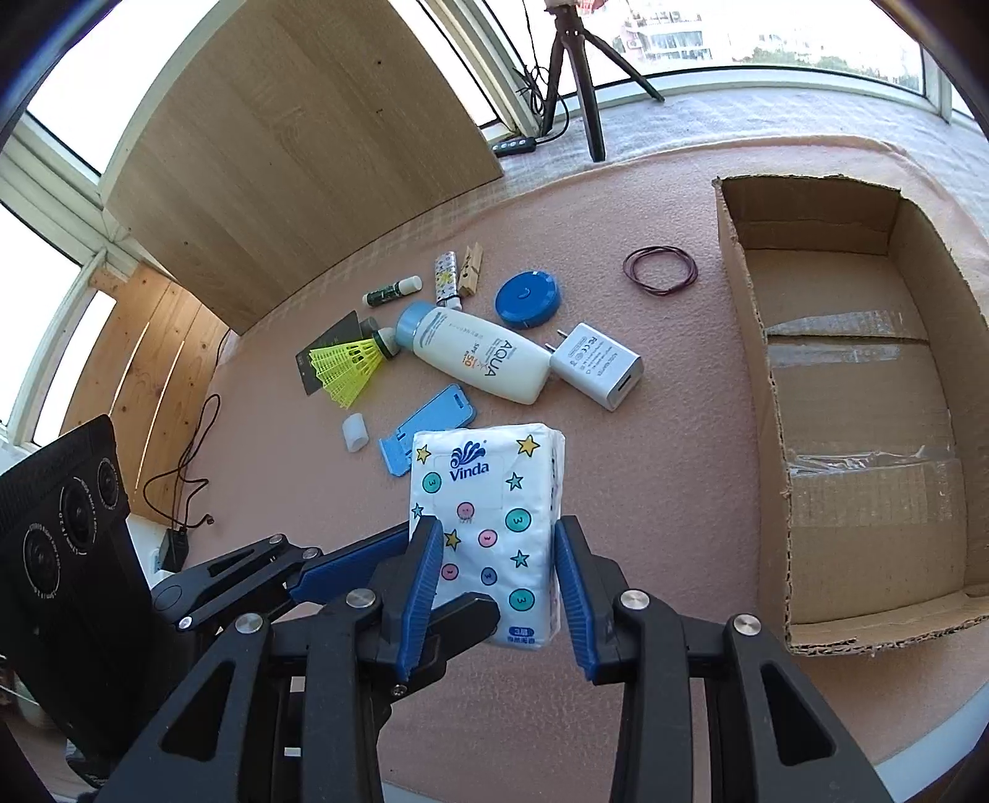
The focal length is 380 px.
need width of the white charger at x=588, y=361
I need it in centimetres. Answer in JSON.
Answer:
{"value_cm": 5.0}
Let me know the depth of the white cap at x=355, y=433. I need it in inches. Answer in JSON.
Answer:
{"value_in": 12.1}
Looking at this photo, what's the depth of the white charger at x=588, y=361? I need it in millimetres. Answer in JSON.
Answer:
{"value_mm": 216}
